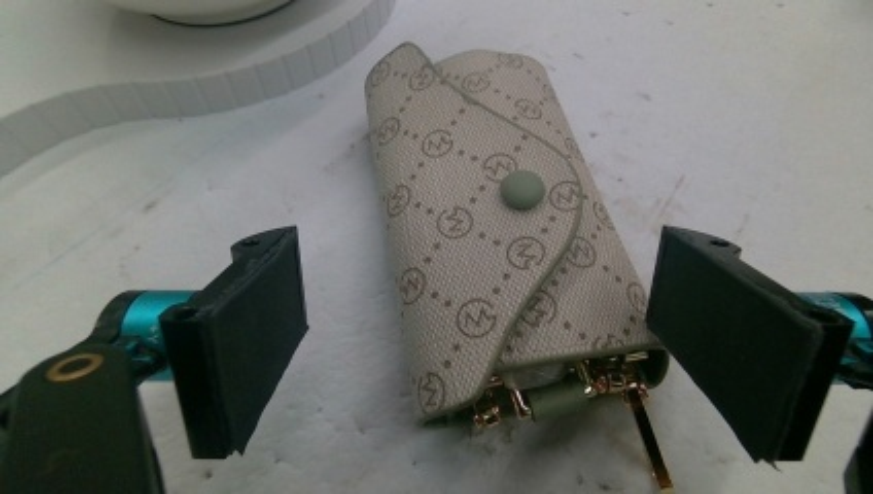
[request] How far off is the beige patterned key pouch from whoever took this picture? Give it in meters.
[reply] 0.093 metres
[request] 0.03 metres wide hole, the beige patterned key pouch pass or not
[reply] no
